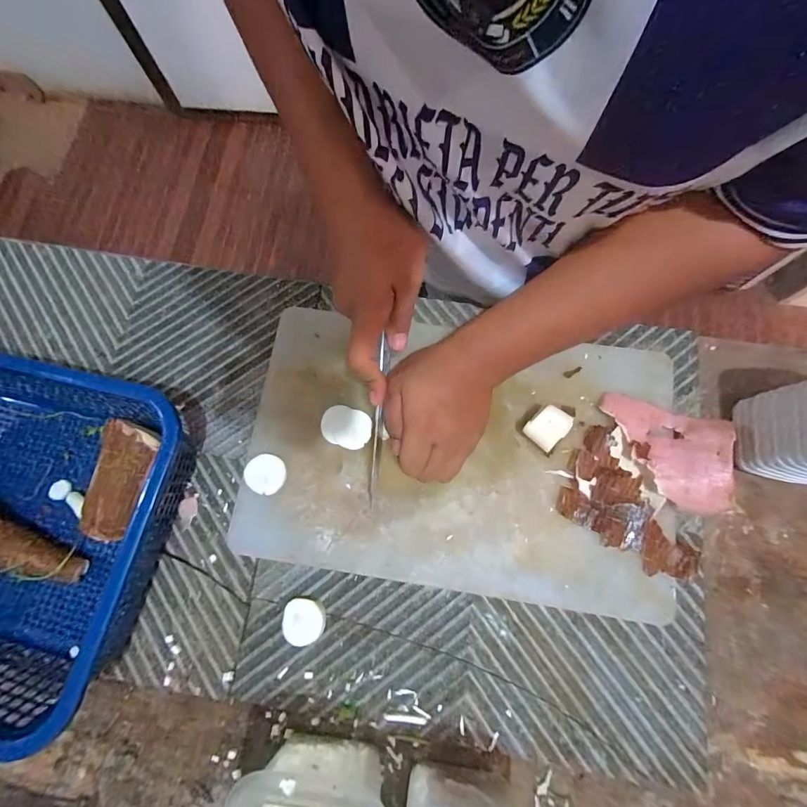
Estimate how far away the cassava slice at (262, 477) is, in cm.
37.7
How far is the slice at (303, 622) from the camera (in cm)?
34.5
